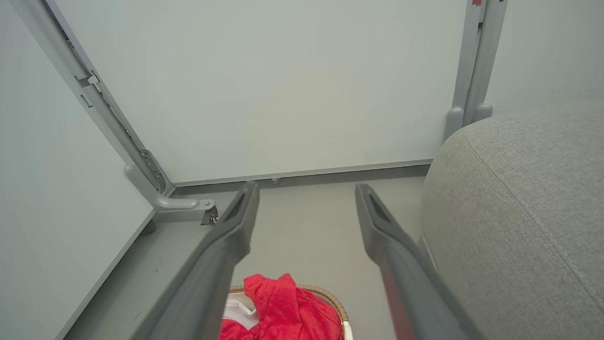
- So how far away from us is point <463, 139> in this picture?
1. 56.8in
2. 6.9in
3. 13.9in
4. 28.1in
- 3. 13.9in
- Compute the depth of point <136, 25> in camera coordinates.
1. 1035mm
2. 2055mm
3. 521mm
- 3. 521mm
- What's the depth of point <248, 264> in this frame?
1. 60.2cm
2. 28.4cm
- 1. 60.2cm
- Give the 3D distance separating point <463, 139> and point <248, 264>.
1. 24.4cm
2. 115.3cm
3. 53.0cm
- 3. 53.0cm
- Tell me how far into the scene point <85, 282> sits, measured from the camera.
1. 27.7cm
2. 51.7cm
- 2. 51.7cm
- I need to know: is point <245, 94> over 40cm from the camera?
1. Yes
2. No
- 1. Yes
